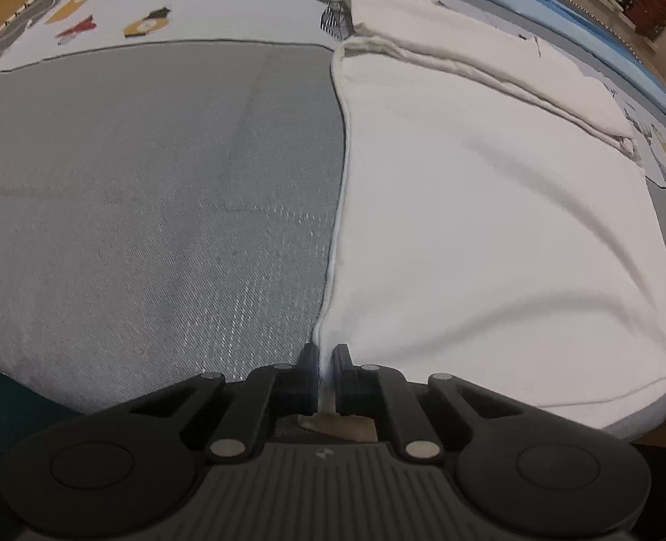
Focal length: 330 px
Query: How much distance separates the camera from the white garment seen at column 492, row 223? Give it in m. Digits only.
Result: 0.217
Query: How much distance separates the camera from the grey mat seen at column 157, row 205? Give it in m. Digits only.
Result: 0.190
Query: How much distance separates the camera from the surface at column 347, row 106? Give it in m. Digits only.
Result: 0.243
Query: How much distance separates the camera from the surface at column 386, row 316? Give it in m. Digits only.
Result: 0.175
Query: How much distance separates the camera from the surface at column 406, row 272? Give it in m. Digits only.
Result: 0.193
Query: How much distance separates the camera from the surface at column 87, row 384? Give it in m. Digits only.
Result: 0.144
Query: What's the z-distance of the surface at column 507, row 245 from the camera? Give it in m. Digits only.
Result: 0.211
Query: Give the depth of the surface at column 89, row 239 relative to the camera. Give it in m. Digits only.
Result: 0.174
